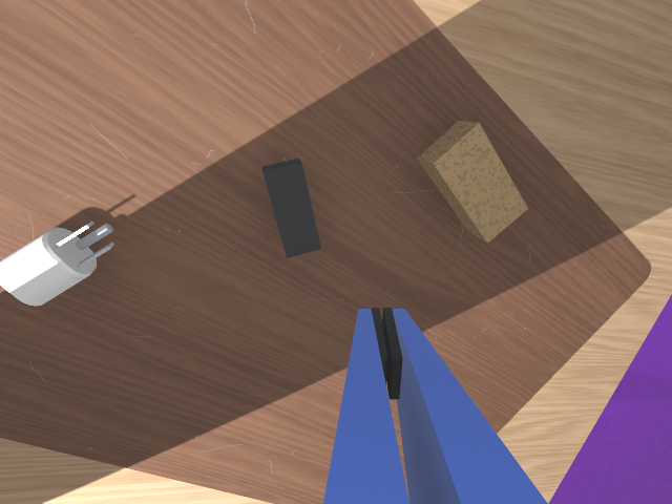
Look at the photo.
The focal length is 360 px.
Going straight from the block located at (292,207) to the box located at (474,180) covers four inches.
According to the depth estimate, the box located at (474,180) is eight inches from the camera.
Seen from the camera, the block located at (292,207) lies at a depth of seven inches.
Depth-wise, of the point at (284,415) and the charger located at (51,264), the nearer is the charger located at (51,264).
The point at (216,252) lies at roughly eight inches from the camera.
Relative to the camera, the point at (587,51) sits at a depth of eight inches.
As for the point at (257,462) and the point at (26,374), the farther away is the point at (257,462).
